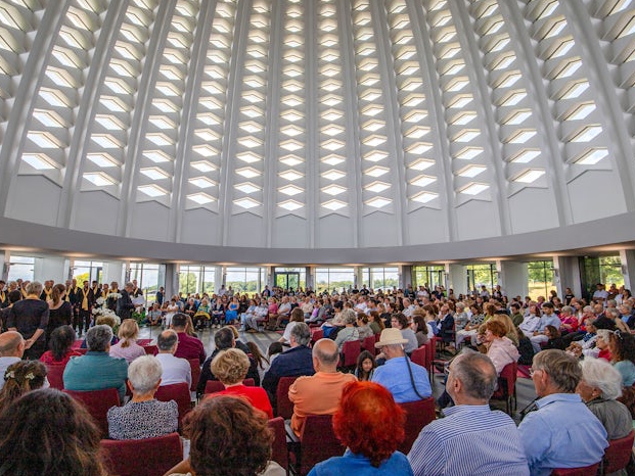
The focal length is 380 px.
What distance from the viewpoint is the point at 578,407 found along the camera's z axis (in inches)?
90.7

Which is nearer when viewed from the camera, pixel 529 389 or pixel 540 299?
pixel 529 389

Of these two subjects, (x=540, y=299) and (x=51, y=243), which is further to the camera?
(x=51, y=243)

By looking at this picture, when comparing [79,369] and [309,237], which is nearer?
[79,369]

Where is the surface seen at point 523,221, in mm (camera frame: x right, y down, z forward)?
(10006, -825, 18577)

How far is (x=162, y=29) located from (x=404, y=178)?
16144 mm

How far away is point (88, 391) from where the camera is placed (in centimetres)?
319

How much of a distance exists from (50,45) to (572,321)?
20377 millimetres

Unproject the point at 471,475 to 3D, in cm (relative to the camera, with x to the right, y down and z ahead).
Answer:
(73, 113, 181)

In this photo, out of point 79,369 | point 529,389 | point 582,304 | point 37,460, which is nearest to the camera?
point 37,460

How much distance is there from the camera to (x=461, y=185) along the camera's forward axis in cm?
2181

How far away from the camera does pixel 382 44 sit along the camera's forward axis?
23.8 m

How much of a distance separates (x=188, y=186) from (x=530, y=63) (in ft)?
62.6

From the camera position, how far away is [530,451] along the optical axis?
221 cm

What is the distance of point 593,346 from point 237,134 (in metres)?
21.6

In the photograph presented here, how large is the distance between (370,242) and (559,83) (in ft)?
42.1

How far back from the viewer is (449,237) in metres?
21.9

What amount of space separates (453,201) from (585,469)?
20.9 meters

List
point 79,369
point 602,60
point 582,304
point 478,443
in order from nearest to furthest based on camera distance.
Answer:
point 478,443
point 79,369
point 582,304
point 602,60

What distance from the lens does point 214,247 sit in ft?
73.4

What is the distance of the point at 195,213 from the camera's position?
22821mm

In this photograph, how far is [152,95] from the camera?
66.3 feet

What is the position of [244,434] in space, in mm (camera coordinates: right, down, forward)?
(-268, 724, 1389)
